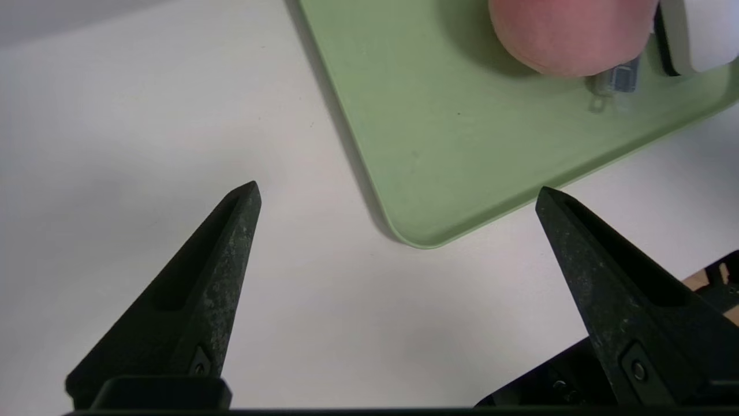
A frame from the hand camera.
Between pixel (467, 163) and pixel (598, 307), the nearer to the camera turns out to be pixel (598, 307).
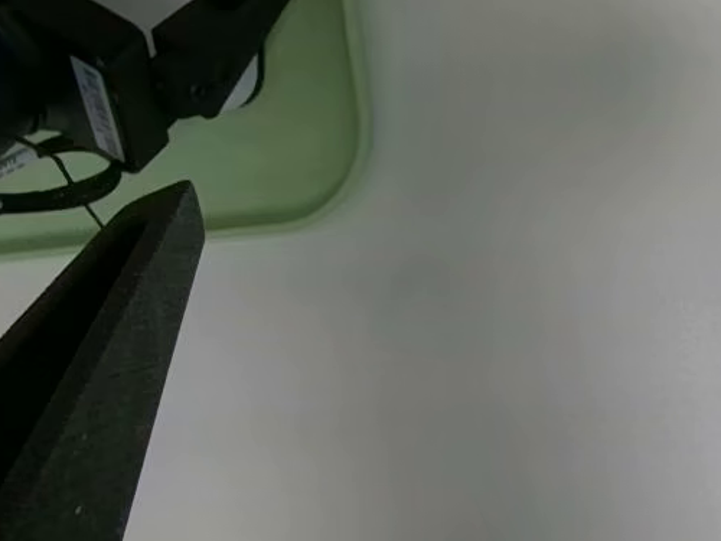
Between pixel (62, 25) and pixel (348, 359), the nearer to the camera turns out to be pixel (62, 25).
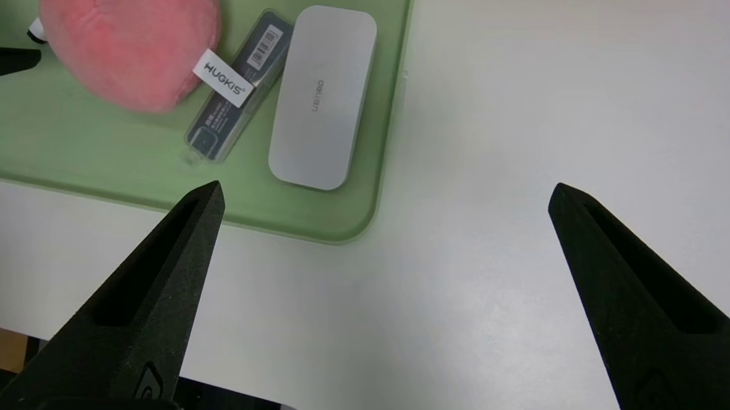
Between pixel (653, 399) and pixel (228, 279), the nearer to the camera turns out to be pixel (653, 399).
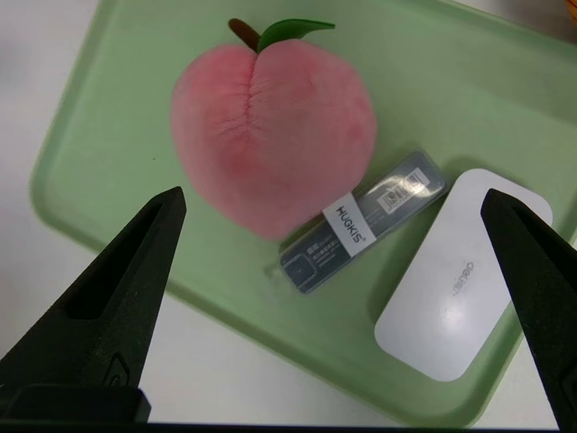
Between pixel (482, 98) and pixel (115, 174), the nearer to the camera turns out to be pixel (482, 98).
